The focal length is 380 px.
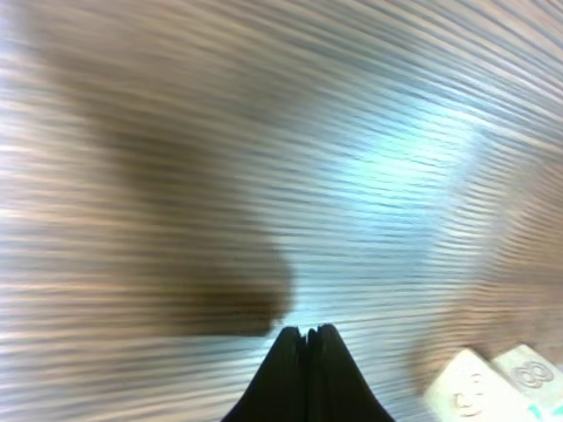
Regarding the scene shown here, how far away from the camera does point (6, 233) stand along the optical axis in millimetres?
67

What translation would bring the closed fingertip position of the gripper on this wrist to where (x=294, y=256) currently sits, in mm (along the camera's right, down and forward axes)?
(-3, -23, -1)

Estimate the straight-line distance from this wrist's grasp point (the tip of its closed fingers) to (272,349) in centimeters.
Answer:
1.9

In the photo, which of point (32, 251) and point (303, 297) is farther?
point (303, 297)

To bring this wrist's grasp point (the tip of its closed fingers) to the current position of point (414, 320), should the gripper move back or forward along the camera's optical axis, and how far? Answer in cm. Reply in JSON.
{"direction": "forward", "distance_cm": 3.3}

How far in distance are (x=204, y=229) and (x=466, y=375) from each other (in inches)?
4.83

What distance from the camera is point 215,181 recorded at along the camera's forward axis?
7.9cm

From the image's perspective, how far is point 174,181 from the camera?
2.97 inches

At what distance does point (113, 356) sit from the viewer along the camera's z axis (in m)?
0.085

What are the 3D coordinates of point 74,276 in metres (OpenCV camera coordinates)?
(-0.039, 0.012, 0.075)

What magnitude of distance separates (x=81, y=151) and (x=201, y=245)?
29mm

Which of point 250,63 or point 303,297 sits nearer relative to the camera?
point 250,63

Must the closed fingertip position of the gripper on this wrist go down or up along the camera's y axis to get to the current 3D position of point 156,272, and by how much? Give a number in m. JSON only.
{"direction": "up", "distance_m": 0.021}

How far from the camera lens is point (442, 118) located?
0.097m

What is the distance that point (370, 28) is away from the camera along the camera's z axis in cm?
7.9

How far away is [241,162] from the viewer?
8.0 centimetres

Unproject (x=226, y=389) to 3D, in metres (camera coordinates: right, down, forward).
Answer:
(-0.015, 0.048, 0.103)

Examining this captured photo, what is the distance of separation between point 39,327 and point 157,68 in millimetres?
54

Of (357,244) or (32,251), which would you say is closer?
(32,251)

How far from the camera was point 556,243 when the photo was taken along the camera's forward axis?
0.501 ft

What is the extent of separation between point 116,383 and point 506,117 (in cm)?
12.5

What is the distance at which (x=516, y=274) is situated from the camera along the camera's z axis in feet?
0.486

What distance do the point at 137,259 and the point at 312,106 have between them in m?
0.048

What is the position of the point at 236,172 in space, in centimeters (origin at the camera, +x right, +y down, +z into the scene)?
(-0.9, -0.8, 8.0)

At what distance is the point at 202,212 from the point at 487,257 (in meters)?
0.107
